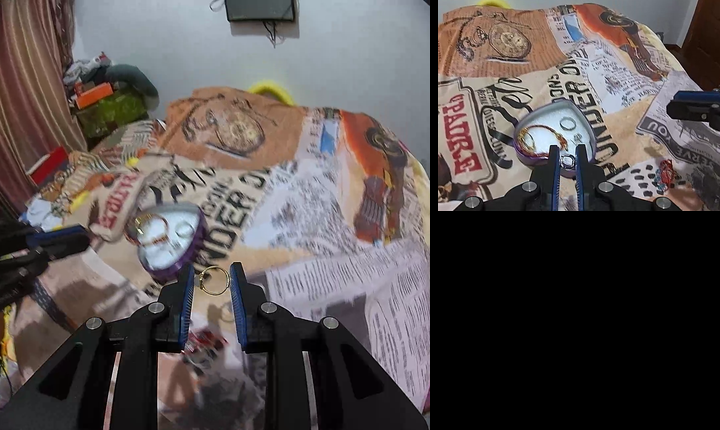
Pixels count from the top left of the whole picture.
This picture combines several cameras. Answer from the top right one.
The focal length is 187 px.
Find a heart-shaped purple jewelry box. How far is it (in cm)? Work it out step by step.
Pixel: (556, 132)
Opposite edges: (524, 164), (587, 120)
Size in the image = √((587 − 524)² + (164 − 120)²) = 77 px
True size ≈ 9.9 cm
Distance = focal length × true size / size in the image = 187 × 9.9 / 77 = 24.0 cm
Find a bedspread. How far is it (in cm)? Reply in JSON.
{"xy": [629, 97], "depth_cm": 30.8}
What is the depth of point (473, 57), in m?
0.411
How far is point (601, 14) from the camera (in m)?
0.677
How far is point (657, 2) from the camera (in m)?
1.503
